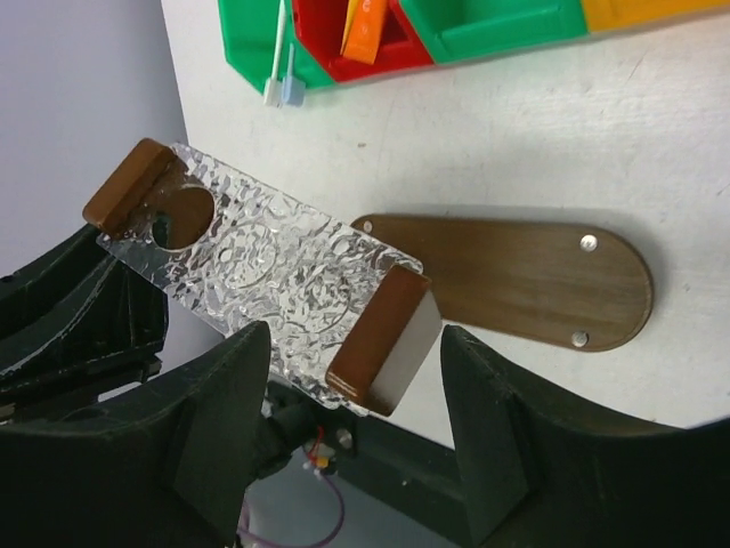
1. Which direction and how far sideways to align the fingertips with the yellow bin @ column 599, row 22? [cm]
Right 15.4 cm
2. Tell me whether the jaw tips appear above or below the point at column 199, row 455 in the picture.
Above
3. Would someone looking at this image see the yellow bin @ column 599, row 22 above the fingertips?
Yes
